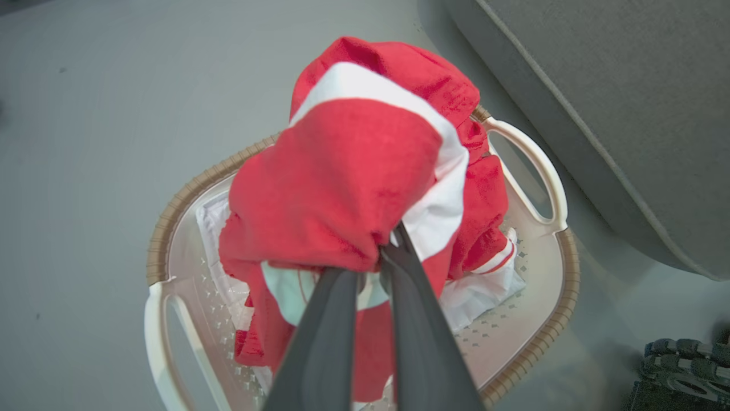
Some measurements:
Measured in 3D, the distance from the white liner sheet at pixel column 485, row 288 to the spot at pixel column 460, row 260 is 7.7 cm.
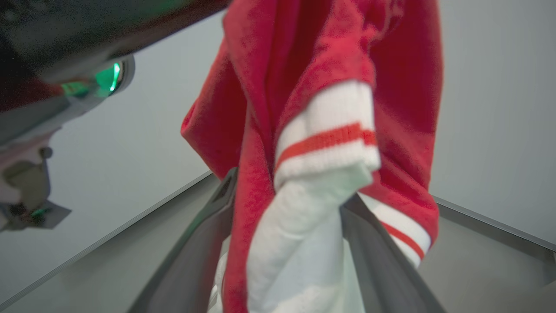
Measured in 3D, the distance from the spot at pixel column 468, row 259 to the spot at pixel column 513, row 145 is 30.2 cm.
